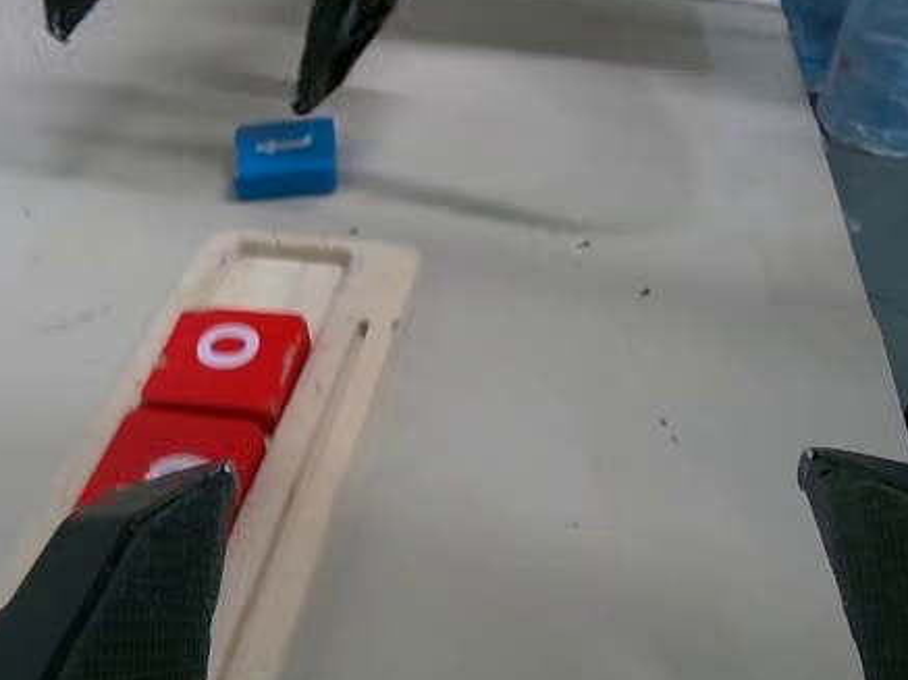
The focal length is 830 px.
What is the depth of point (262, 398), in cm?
17.9
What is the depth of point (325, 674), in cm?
14.6
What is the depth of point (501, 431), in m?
0.18
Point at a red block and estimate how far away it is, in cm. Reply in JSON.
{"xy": [229, 360], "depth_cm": 18.8}
